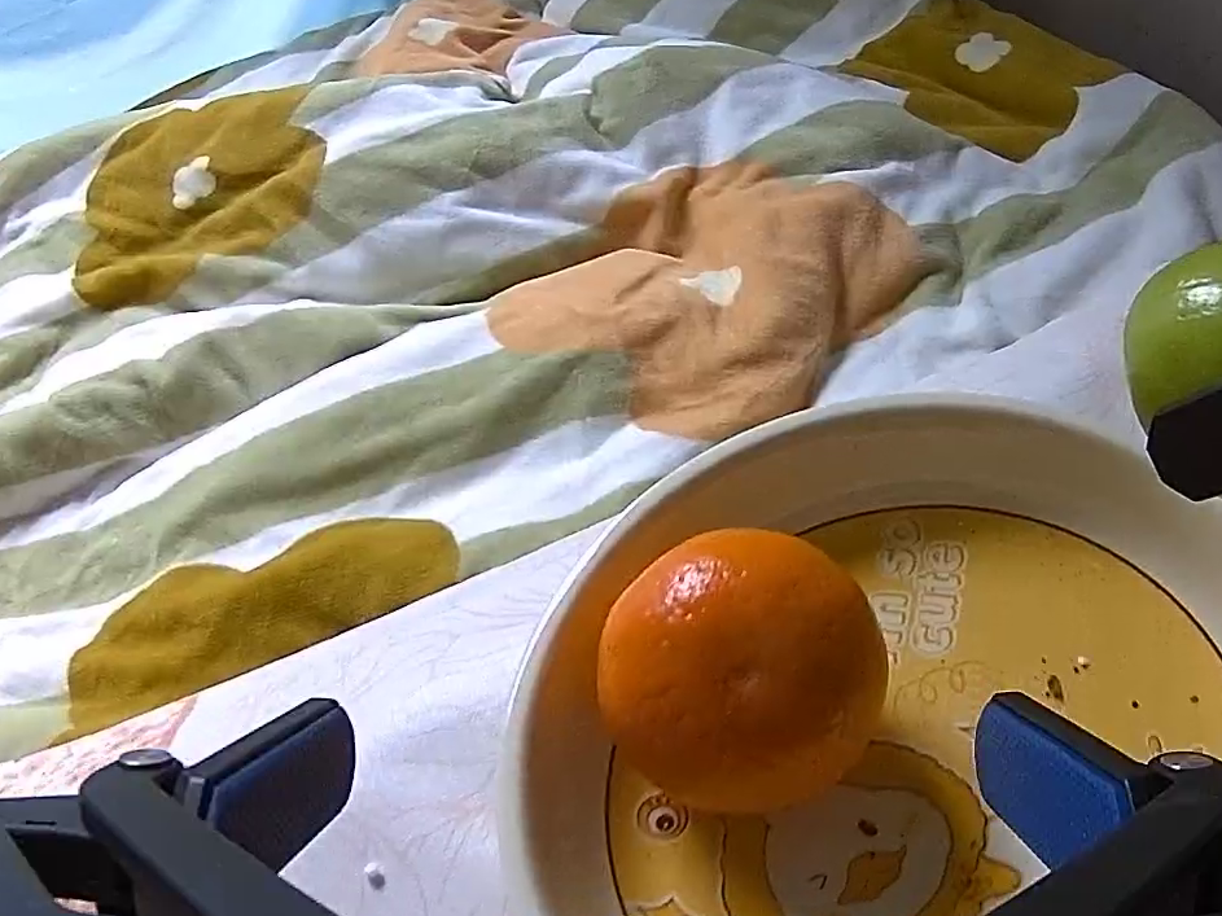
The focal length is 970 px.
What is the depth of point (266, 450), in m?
0.567
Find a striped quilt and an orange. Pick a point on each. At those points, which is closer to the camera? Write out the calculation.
Striped quilt: at (193, 385), depth ≈ 62.1 cm
Orange: at (740, 653), depth ≈ 18.9 cm
Depths: 18.9 < 62.1
Answer: orange
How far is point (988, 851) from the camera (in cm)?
20.2
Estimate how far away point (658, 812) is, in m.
0.218
